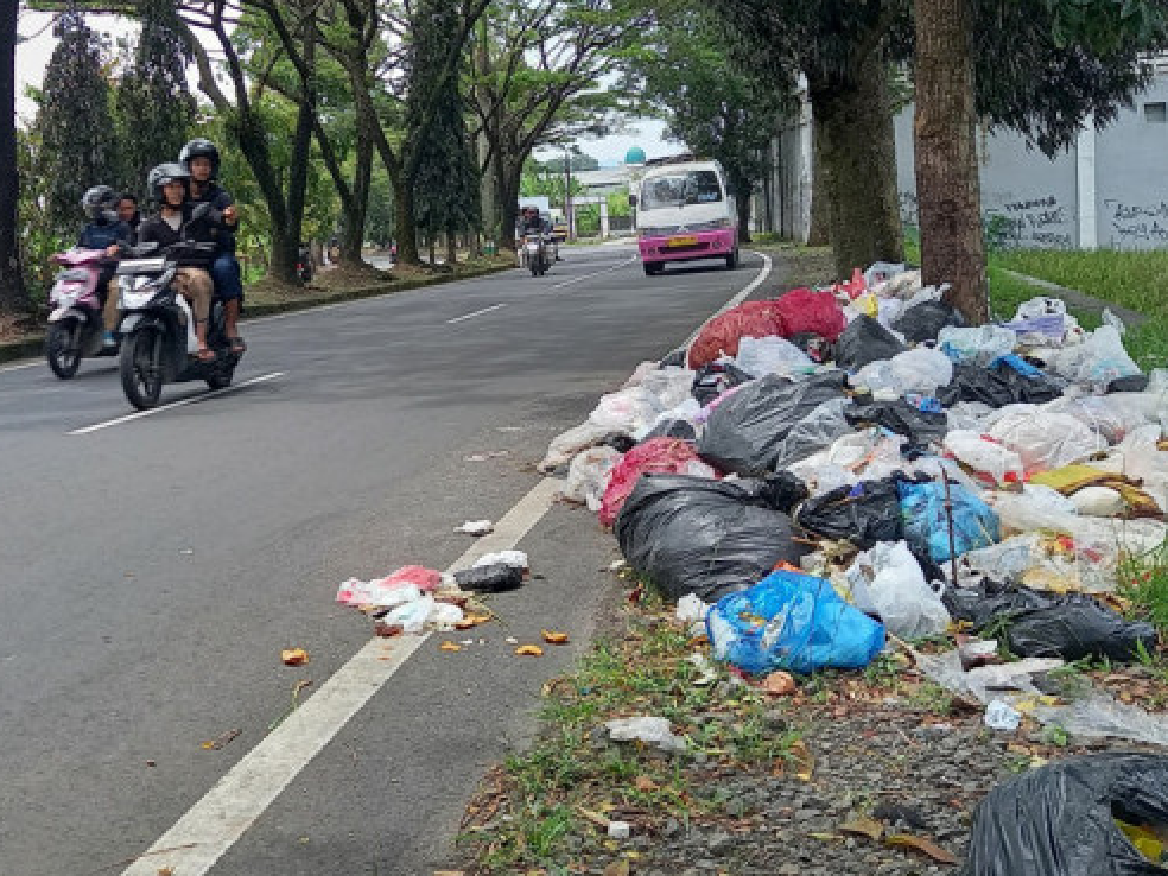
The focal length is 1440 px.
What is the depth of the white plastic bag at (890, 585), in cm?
426.6
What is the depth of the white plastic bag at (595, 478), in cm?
664.5
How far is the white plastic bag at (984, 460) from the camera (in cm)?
561.7
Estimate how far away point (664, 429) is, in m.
6.871
